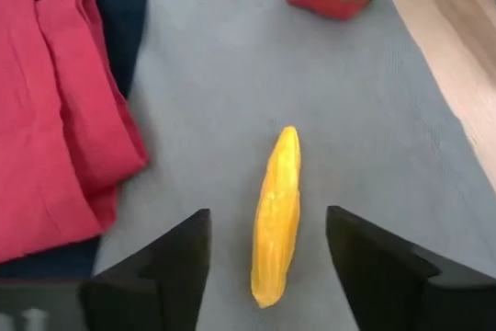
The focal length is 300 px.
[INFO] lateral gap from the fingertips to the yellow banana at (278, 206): Right: 0.5 cm
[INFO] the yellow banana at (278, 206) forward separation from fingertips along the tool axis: 0.6 cm
